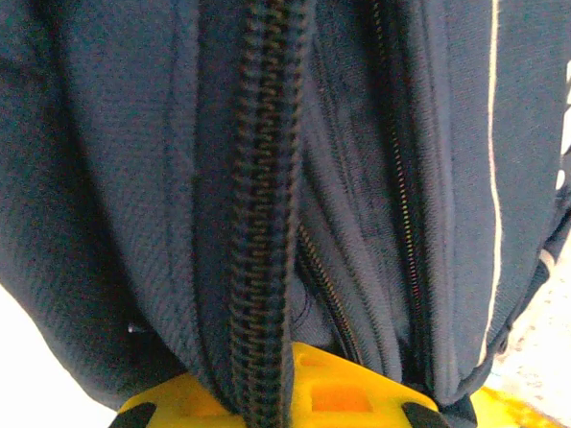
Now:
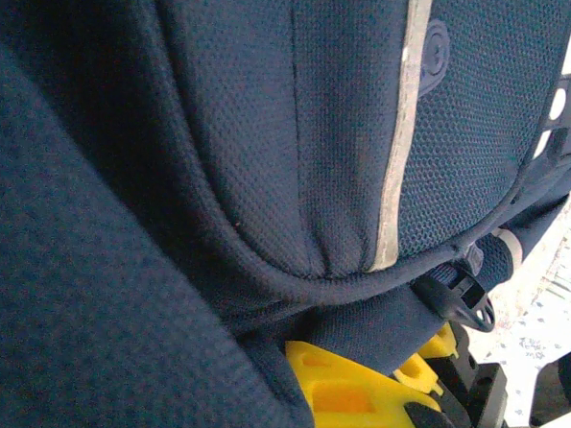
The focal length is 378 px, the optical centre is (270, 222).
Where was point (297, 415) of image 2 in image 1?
on the gripper
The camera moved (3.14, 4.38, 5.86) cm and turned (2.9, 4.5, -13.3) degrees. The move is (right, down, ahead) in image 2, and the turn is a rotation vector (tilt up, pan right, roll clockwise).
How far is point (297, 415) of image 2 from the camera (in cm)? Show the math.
Same point in image 1: it moves with the camera, so can't triangulate
Depth by eye ≈ 5.9 cm
